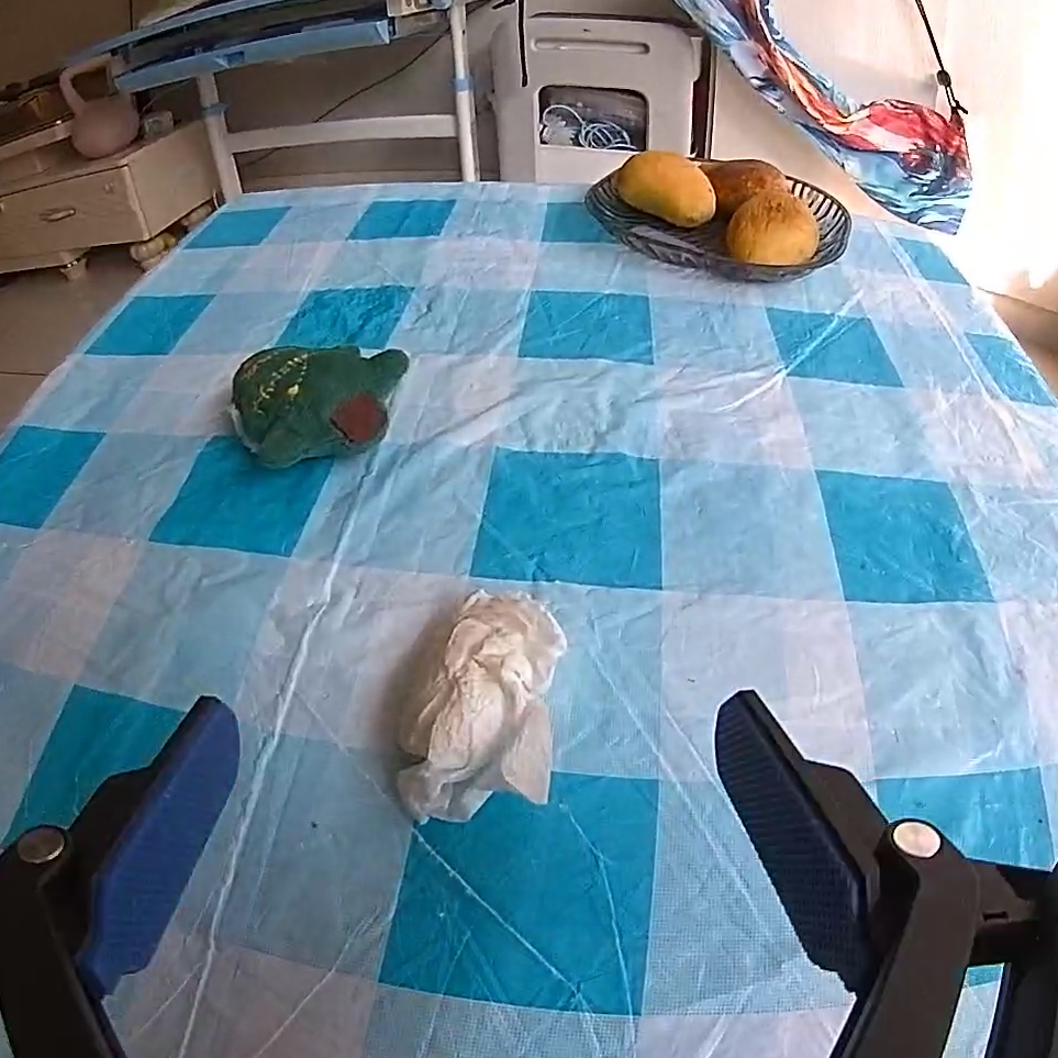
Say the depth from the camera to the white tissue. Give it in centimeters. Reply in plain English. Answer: The z-distance from the camera to the white tissue is 14.1 centimeters.
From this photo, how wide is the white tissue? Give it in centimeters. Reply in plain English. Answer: The real width of the white tissue is roughly 3.2 centimeters.
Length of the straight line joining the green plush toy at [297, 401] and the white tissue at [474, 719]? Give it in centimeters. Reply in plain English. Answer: The distance of the green plush toy at [297, 401] from the white tissue at [474, 719] is about 12.4 centimeters.
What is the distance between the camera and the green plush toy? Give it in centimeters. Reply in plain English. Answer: Looking through the camera, the green plush toy is about 21.4 centimeters away.
